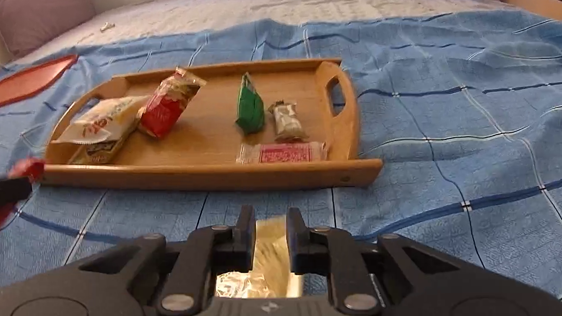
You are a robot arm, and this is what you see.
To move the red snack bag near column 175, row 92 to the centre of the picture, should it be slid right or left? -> right
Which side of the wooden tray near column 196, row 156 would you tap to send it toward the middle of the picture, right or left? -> left
